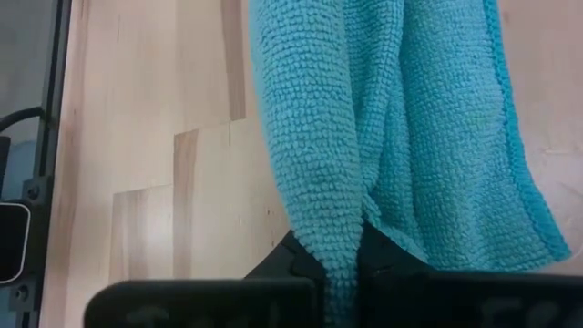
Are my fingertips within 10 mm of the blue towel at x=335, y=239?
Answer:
Nope
